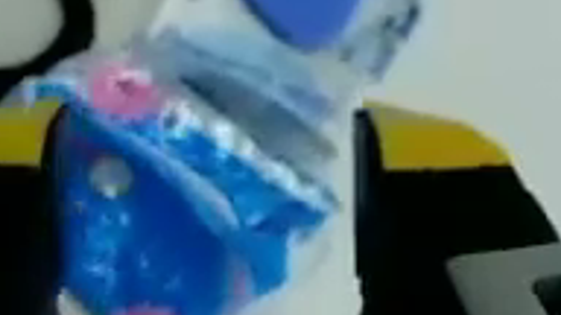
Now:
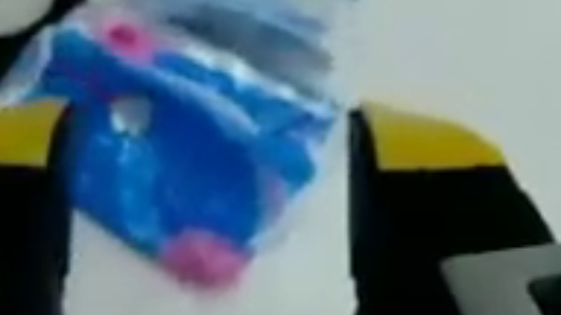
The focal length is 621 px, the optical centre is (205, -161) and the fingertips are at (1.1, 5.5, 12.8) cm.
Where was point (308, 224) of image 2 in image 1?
out of view
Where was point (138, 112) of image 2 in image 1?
[119, 175]
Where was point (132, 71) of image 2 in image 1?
[117, 137]
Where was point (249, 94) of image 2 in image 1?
[239, 175]
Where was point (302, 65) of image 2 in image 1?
[302, 147]
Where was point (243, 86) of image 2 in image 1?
[236, 162]
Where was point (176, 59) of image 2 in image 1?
[169, 126]
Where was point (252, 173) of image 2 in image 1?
[224, 261]
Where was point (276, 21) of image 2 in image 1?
[282, 100]
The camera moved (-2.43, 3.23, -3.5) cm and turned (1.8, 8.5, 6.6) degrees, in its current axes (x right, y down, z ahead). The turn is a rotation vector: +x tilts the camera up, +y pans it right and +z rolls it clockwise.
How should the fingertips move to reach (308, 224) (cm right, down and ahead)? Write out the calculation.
Same point in image 1: out of view, so can't triangulate
Depth by eye: about 23.0 cm
Right of the camera: about 4.5 cm
Down from the camera: about 16.8 cm
From the fingertips = (right, down, depth) - fingertips = (4.5, 16.8, 23.0) - (1.1, 5.5, 12.8) = (3.4, 11.3, 10.2) cm
Would closing now pinch that exact spot? no
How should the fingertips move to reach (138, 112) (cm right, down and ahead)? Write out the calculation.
Same point in image 1: (119, 175)
Lens distortion: too large to triangulate
Depth by eye: about 25.3 cm
Right of the camera: about -2.9 cm
Down from the camera: about 12.0 cm
From the fingertips = (right, down, depth) - fingertips = (-2.9, 12.0, 25.3) - (1.1, 5.5, 12.8) = (-4.0, 6.5, 12.5) cm
Would closing now pinch that exact spot? no
